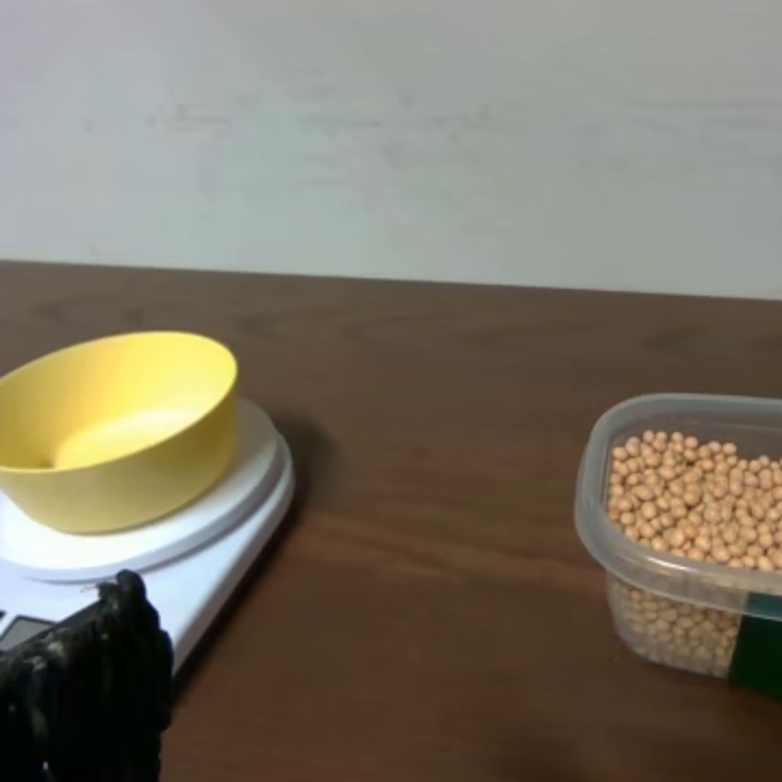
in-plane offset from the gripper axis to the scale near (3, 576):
Left: 0.22 m, down: 0.13 m
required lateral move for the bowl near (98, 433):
Left
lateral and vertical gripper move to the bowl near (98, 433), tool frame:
Left: 0.21 m, down: 0.10 m
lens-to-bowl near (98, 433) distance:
0.37 m
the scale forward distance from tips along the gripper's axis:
0.17 m
